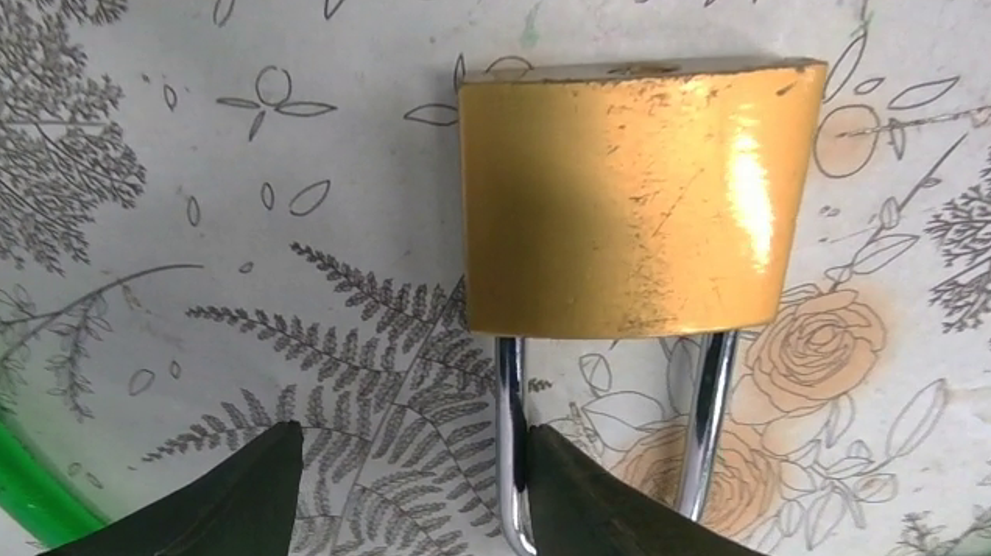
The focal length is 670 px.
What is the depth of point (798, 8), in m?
0.109
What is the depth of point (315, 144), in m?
0.124
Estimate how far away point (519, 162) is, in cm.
10.8
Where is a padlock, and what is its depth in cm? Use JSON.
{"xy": [633, 161], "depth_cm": 10.5}
